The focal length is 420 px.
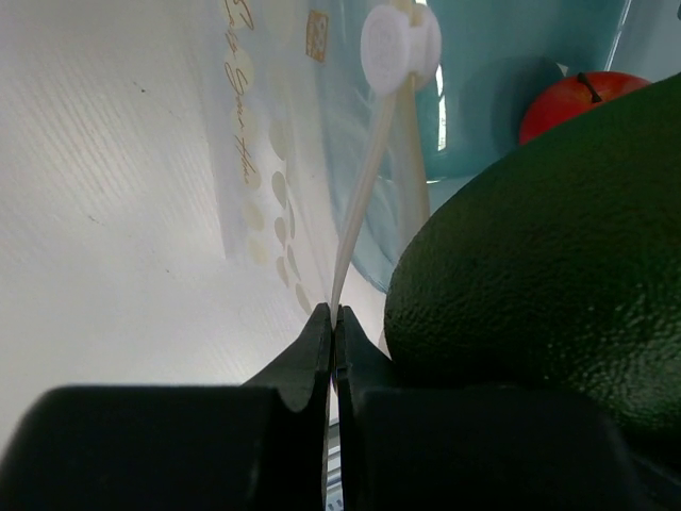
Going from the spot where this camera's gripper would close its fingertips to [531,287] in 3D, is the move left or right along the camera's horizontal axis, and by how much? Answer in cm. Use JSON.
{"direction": "right", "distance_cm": 3.2}

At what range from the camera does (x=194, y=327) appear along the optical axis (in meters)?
0.290

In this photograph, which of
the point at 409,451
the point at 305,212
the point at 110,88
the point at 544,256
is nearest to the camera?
the point at 409,451

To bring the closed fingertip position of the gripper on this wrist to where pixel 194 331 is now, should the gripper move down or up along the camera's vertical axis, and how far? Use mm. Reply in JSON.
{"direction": "down", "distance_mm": 32}

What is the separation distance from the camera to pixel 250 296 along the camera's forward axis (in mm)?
291

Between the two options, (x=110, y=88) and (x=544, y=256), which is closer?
(x=544, y=256)

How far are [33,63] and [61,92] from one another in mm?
14

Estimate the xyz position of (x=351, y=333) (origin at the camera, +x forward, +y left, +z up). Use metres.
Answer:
(0.109, -0.003, -0.020)

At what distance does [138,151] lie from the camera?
21.7 centimetres

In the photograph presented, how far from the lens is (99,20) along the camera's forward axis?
0.182 meters

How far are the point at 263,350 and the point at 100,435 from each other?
30.2cm

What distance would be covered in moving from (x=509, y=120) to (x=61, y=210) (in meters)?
0.277

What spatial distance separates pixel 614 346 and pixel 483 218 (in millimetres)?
29

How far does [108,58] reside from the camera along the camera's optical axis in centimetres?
19.1

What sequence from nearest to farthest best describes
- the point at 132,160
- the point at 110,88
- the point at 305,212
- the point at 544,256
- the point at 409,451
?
1. the point at 409,451
2. the point at 544,256
3. the point at 110,88
4. the point at 132,160
5. the point at 305,212

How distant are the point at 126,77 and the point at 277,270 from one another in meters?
0.143

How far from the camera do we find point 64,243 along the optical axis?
231 mm

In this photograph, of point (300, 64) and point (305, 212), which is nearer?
point (300, 64)

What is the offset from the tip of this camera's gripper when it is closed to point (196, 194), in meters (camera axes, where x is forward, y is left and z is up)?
(0.090, 0.082, 0.057)

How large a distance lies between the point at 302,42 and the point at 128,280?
0.569 ft

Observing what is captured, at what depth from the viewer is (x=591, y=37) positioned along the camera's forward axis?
26.1 centimetres

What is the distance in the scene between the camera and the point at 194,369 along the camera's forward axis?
1.020 feet

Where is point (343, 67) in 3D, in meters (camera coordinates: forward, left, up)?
(0.220, -0.001, 0.102)

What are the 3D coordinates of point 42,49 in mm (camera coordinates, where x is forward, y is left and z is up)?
(182, 133, 93)

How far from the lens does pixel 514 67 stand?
0.840ft

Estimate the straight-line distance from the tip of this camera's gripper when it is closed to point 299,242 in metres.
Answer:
0.132

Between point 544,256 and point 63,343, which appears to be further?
point 63,343
